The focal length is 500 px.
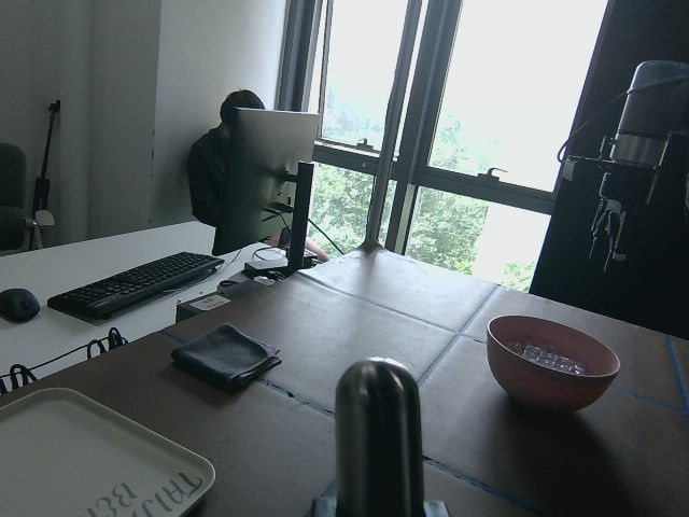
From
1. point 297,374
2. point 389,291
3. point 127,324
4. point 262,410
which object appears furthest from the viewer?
point 389,291

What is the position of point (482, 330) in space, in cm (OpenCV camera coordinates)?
(28.7, 14.3, 104.4)

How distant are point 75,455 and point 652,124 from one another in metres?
0.882

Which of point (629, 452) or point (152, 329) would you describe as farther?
point (152, 329)

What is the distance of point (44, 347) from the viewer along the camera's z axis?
2.959ft

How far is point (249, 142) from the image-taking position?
1.114 meters

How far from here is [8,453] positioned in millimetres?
515

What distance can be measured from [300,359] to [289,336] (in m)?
0.081

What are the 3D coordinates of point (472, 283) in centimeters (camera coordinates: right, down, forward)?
(33.7, 6.0, 133.0)

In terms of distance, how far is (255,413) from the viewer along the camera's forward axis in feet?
2.151

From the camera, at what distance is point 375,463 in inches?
4.84

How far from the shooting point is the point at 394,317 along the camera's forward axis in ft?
3.388

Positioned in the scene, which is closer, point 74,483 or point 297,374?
point 74,483

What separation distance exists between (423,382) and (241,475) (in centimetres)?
34.8

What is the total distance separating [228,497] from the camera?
51.3 centimetres

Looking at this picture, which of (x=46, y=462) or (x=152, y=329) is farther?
(x=152, y=329)

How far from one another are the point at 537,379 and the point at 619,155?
37.9cm

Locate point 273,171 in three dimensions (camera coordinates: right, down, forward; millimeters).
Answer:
(-180, -227, 1270)

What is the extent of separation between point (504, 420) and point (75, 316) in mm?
848

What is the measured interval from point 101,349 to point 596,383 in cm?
76.5

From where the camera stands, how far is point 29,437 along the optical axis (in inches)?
21.36

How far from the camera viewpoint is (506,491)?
0.586 metres

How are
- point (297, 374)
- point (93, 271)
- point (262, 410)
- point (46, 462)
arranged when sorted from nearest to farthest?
point (46, 462) < point (262, 410) < point (297, 374) < point (93, 271)
